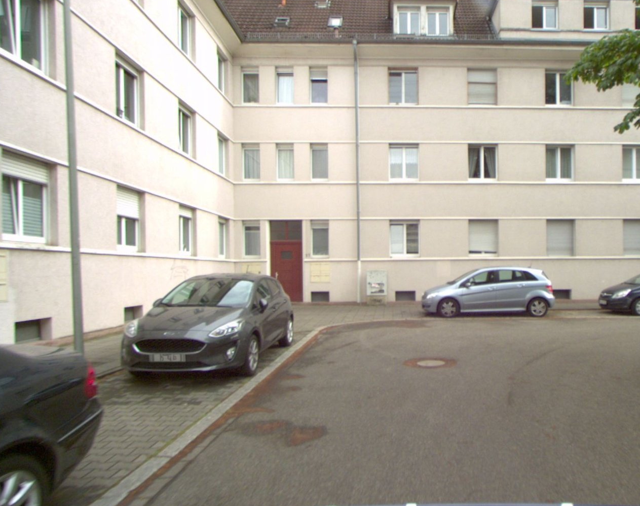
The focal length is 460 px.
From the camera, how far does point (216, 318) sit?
699 cm

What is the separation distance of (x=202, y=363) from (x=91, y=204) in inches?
230

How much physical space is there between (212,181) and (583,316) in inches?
523

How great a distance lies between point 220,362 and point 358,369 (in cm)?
228

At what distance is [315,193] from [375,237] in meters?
2.87

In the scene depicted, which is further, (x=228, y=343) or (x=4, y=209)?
(x=4, y=209)

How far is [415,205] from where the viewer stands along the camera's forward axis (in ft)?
56.6

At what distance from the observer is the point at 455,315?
13957 millimetres

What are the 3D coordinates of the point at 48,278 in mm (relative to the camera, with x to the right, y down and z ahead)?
(-4662, 478, 9397)

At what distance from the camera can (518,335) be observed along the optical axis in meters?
10.1

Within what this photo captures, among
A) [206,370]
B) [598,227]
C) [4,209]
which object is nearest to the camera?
[206,370]

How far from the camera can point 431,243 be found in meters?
18.2

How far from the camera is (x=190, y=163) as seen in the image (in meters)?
15.2

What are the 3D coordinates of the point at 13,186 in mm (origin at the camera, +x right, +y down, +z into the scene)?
(-4884, -1069, 8898)

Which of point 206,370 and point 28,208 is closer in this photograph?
point 206,370

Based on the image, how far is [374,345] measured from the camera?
9737 mm

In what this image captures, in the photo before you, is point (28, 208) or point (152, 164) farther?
point (152, 164)

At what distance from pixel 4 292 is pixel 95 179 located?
10.3 feet

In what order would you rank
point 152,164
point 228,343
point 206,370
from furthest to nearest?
point 152,164 > point 228,343 > point 206,370

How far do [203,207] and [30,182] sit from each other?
699 centimetres

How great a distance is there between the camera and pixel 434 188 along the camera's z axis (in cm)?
1769

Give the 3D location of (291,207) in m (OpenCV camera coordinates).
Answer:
(-0.89, -1.72, 18.59)

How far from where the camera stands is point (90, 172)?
34.8 feet
